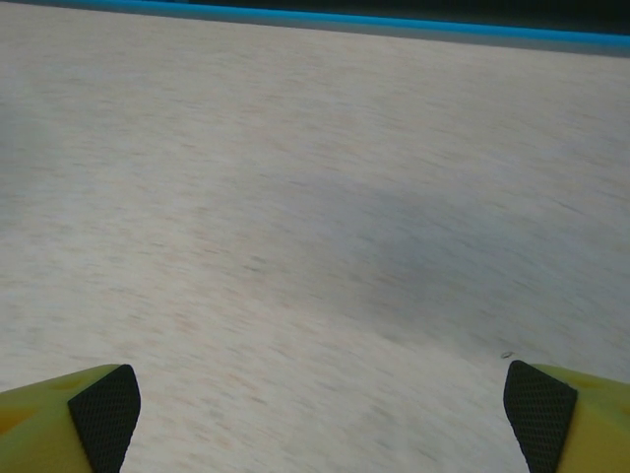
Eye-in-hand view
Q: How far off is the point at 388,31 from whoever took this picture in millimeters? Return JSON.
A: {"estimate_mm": 374}
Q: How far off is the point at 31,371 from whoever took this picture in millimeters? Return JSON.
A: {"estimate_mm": 264}
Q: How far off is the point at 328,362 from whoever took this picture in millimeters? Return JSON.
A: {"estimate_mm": 243}
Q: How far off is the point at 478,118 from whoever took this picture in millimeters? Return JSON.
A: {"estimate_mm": 313}
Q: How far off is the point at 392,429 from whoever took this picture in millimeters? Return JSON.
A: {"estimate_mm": 222}
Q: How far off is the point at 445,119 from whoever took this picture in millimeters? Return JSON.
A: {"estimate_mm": 317}
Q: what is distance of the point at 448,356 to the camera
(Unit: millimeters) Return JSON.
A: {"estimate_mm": 236}
